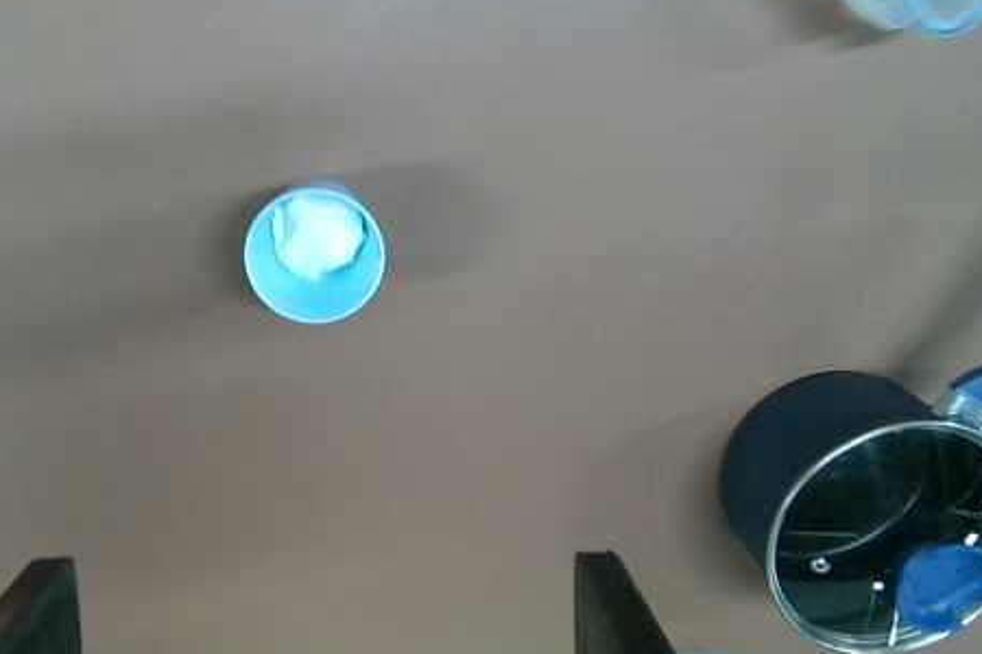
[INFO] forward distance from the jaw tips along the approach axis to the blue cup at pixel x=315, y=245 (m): 0.369
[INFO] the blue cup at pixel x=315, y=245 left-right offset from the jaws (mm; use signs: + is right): -29
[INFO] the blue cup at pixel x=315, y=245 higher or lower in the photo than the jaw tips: higher
